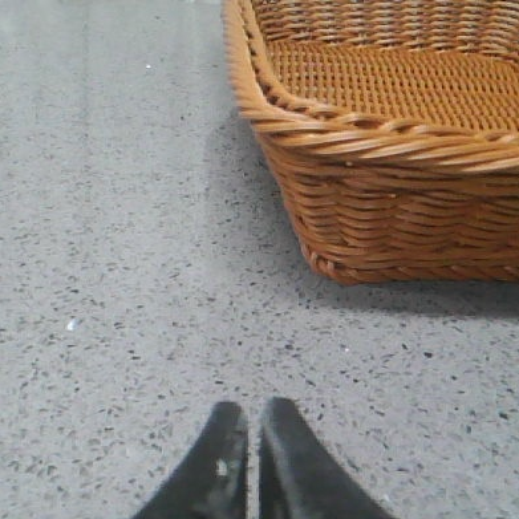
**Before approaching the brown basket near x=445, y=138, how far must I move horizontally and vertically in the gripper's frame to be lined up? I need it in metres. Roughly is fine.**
Right by 0.05 metres / up by 0.05 metres

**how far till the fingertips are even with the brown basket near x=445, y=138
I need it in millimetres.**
83 millimetres

